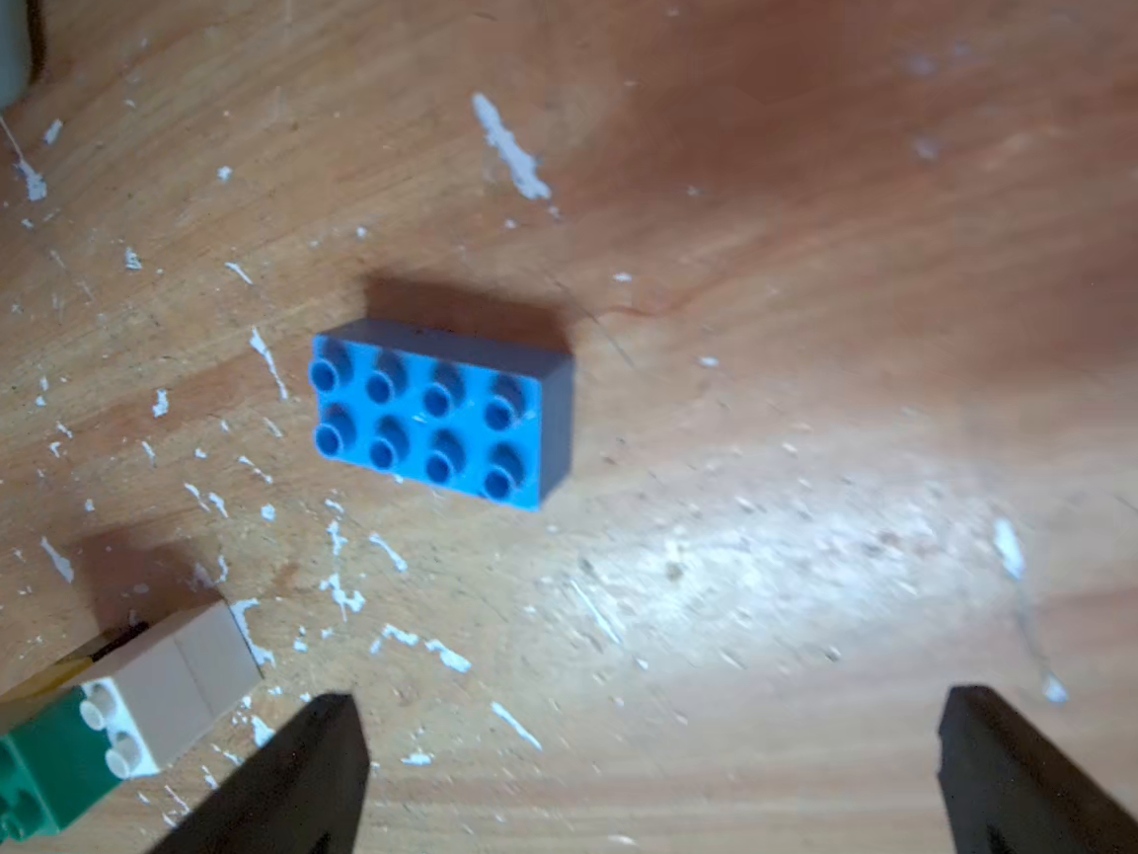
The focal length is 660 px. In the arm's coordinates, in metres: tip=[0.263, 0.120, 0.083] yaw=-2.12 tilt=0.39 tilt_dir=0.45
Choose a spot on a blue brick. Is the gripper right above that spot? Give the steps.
Blue brick: at (444, 409)
Where the gripper would land: (753, 494)
Error right in the image ≈ -0.070 m
Error up in the image ≈ 0.019 m
Image right, in the arm's axes = (cos(yaw), sin(yaw)) = (cos(-2.12), sin(-2.12)) = (-0.522, -0.853)
Image up, in the arm's axes = (-sin(yaw), cos(yaw)) = (0.853, -0.522)
Move = error right * image right + error up * image up = -0.070 * (-0.522, -0.853) + 0.019 * (0.853, -0.522) = (0.053, 0.050) m
Target = tip + move = (0.263, 0.120) + (0.053, 0.050) = (0.316, 0.170) m
Length of the move = sqrt(0.053^2 + 0.050^2) = 0.073 m
Lined up (within 0.02 m)? 0.073 >= 0.02, so no
